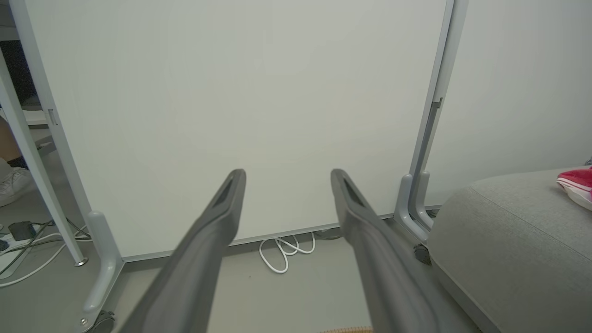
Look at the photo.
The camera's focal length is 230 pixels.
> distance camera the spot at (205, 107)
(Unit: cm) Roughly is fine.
54 centimetres
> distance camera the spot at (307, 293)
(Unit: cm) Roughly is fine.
63 centimetres
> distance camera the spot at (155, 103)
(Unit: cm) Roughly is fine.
51 centimetres
